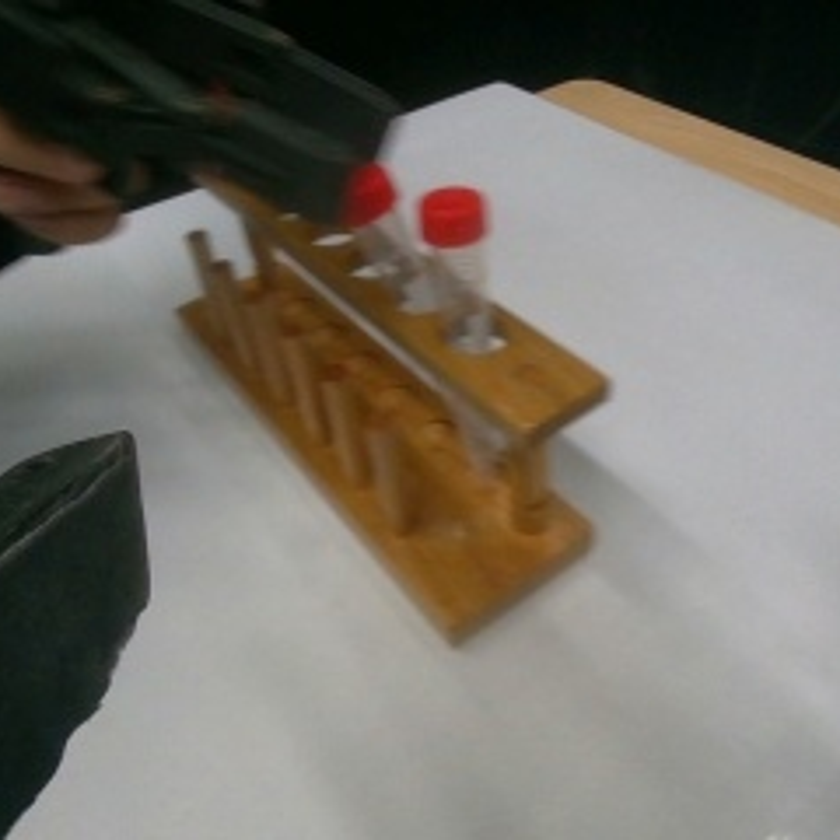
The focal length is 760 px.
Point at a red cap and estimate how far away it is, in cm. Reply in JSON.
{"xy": [456, 229], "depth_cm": 22.0}
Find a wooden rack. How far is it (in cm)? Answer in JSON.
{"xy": [341, 407], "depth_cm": 26.9}
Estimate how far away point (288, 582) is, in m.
0.289
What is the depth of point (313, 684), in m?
0.259
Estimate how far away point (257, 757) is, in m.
0.241
